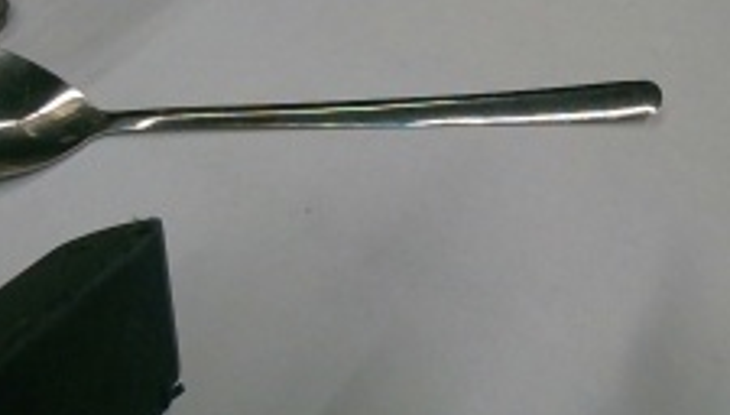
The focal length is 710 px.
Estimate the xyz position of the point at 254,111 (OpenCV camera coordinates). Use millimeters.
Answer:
(-26, -23, 174)

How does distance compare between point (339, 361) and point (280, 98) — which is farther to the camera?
point (280, 98)

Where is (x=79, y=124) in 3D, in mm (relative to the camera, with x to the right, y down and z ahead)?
(-64, -19, 169)

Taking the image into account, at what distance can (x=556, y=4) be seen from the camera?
20.0 centimetres

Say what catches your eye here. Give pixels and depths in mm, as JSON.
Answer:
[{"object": "steel spoon", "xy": [238, 118], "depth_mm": 173}]

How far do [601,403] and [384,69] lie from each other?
0.325 ft

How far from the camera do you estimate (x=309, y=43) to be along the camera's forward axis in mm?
189

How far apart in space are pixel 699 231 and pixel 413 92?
7.7 centimetres

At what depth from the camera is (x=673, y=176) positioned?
162mm

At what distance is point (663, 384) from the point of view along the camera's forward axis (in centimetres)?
13.2

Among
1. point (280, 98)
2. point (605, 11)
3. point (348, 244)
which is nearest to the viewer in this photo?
point (348, 244)

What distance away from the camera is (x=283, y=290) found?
146 mm

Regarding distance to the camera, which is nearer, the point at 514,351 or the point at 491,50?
the point at 514,351

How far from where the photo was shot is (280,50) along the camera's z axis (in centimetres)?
18.8

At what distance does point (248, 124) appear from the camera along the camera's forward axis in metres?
0.172

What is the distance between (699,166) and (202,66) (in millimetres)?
126

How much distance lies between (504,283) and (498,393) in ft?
0.080

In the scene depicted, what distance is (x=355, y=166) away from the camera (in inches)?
6.47
